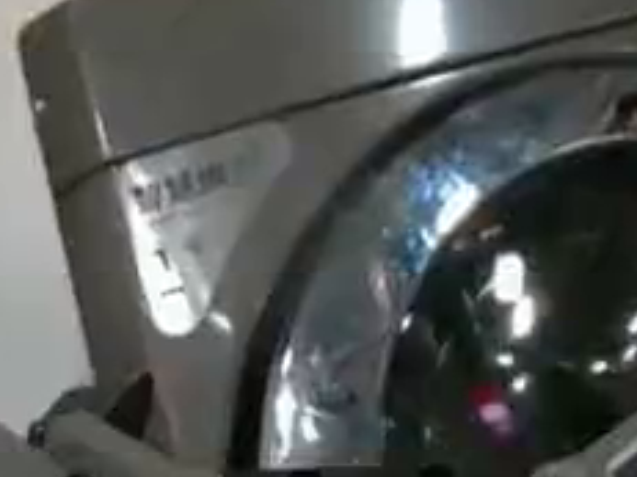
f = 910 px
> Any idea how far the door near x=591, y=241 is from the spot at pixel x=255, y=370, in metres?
around 0.262 m
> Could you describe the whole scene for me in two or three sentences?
The camera is tilted and close to the front of a grey machine that looks like a washer or dryer, with a pale background on the left. A round, dark, glossy door with a shiny silver ring fills the right side, reflecting bright lights and a pinkish-red spot. A pale triangular sticker with blurry dark markings is on the upper left of the front, and parts of what seems to be a gripper show along the bottom.
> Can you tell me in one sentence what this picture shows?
It shows a tilted close-up of a grey front-loading laundry machine with a round, glossy dark door and a shiny silver rim.
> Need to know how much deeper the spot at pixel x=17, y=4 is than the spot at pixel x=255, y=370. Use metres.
around 0.920 m
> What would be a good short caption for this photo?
Close-up of a grey front-loading laundry machine
